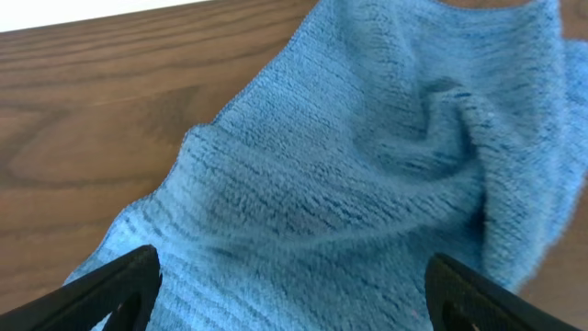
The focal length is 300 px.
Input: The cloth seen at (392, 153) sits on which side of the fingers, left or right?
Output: right
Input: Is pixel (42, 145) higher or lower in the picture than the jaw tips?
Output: higher
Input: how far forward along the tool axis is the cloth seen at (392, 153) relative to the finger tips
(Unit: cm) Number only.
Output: 6.2
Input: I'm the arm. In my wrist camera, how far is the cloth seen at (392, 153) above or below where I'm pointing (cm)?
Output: up 1.6
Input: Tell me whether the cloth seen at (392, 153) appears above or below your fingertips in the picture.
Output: above
